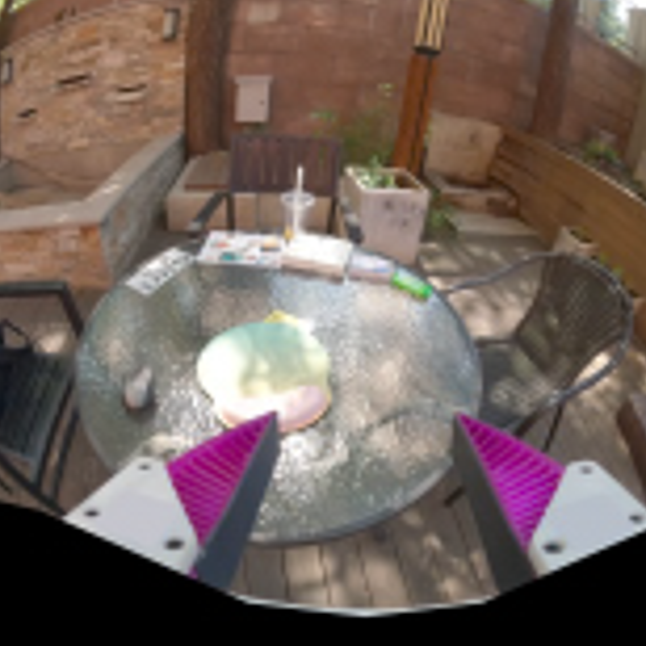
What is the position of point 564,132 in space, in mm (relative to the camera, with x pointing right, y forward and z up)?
(2997, 3408, 2357)

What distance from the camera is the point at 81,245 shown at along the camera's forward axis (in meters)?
1.669

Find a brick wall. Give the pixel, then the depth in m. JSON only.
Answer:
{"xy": [316, 48], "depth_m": 2.761}

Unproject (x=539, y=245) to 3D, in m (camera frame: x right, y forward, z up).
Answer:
(1.929, 2.836, 0.667)

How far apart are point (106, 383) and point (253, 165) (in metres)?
1.194

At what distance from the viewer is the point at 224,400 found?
553 millimetres

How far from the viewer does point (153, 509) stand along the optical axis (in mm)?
78

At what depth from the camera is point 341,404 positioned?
577mm

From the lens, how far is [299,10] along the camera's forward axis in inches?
97.70

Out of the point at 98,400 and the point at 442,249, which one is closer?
the point at 98,400

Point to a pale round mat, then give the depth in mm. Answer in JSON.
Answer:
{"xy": [262, 354], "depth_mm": 647}

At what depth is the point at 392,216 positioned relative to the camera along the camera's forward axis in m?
2.069

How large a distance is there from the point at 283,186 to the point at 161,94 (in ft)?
7.699

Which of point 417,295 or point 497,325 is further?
point 497,325

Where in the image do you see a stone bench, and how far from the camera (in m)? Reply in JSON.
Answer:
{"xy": [65, 216], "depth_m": 1.598}

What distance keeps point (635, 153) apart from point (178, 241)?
5.874 meters

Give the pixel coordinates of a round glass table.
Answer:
[379, 446]

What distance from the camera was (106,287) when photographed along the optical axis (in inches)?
73.07

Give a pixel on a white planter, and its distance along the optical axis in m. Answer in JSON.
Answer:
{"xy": [388, 211], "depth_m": 2.044}

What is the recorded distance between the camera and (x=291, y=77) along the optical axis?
9.657ft

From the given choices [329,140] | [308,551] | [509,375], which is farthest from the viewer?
[329,140]

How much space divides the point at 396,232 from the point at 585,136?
3714mm
